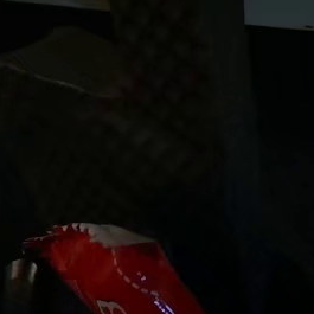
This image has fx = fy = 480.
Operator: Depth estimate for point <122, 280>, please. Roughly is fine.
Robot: Relative to the camera, point <122, 280> sits at a depth of 0.06 m.
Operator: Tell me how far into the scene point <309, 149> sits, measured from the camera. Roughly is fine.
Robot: Relative to the camera, point <309, 149> sits at a depth of 0.60 m.
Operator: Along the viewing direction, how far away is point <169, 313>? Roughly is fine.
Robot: Point <169, 313> has a depth from the camera of 0.06 m.
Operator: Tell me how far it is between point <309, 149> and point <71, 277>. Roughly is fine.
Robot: The vector from point <309, 149> to point <71, 277> has a length of 0.57 m.
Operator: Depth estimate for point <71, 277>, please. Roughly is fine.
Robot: In this image, the depth of point <71, 277> is roughly 0.06 m.
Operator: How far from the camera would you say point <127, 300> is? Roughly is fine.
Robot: The distance from the camera to point <127, 300> is 0.06 m.
